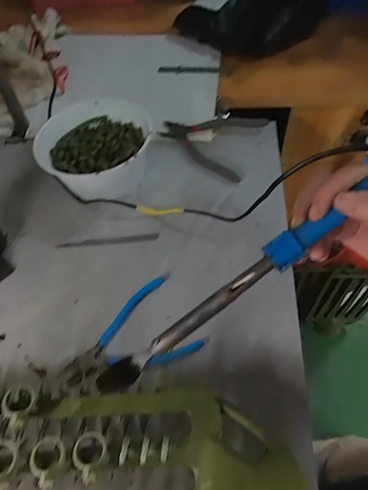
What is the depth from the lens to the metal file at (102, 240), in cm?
48.1
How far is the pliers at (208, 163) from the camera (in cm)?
57.6
